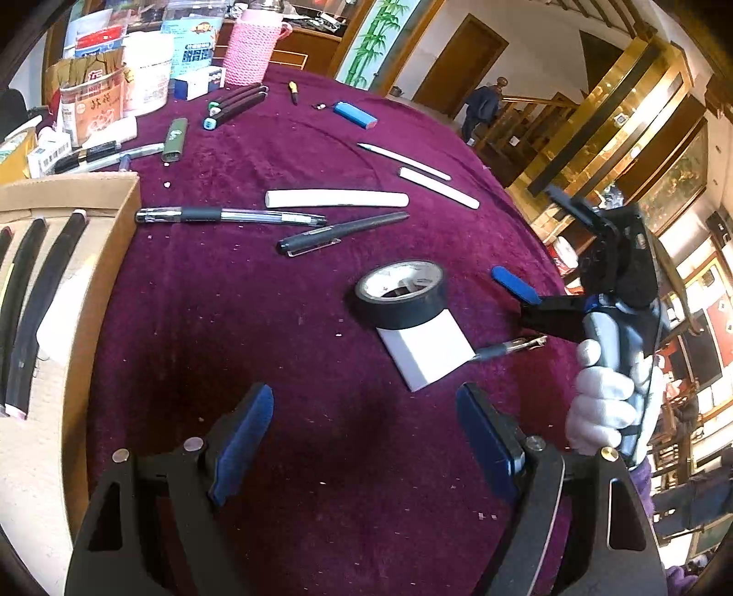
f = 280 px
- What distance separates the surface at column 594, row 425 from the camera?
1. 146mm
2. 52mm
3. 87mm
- 1. 146mm
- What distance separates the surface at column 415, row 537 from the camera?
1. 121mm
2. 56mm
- 1. 121mm
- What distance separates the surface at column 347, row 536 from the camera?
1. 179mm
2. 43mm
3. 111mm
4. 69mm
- 3. 111mm
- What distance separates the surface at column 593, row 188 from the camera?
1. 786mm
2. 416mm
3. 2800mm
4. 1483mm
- 4. 1483mm
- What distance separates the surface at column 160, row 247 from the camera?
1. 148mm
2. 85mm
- 1. 148mm
